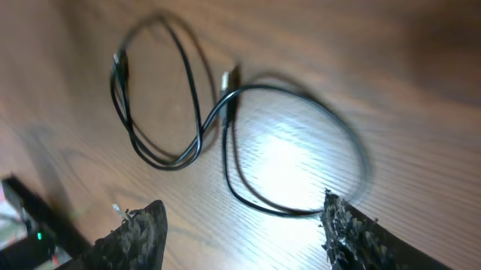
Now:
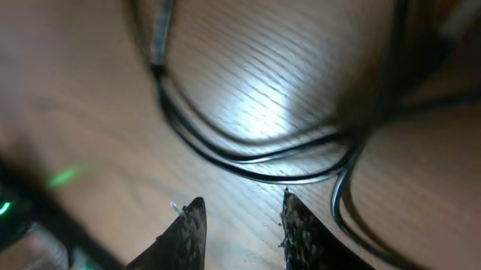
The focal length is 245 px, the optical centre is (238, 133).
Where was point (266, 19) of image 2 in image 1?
[145, 89]
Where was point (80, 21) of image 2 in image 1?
[79, 103]
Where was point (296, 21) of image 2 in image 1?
[154, 88]
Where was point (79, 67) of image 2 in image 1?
[80, 127]
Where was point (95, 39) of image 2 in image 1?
[86, 110]
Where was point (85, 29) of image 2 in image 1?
[81, 107]
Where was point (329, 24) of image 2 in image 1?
[164, 87]
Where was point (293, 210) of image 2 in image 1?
on the gripper
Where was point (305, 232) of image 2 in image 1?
on the gripper
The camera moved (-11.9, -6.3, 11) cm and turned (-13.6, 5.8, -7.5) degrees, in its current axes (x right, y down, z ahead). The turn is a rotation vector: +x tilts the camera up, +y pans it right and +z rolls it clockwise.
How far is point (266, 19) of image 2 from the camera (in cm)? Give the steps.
Same point in image 1: (145, 89)
Lens distortion: small
Without the rotation = (145, 89) rotated by (13.6, -5.8, 7.5) degrees = (118, 6)
Parallax in x = 118 - 266 = -148 px
Pixels from centre = 118 - 238 = -120 px
Depth = (focal length * move right - pixels from centre * move ahead) / parallax = (245 * (-11.9) - (-120) * 11) / (-148) = (-2915.5 - (-1320)) / (-148) = -1595.5 / (-148) = 10.8 cm
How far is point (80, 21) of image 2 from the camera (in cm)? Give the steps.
Same point in image 1: (79, 103)
Lens distortion: small
Without the rotation = (79, 103) rotated by (13.6, -5.8, 7.5) degrees = (38, 10)
Parallax in x = 38 - 80 = -42 px
Pixels from centre = 38 - 238 = -200 px
Depth = (focal length * move right - pixels from centre * move ahead) / parallax = (245 * (-11.9) - (-200) * 11) / (-42) = (-2915.5 - (-2200)) / (-42) = -715.5 / (-42) = 17.0 cm
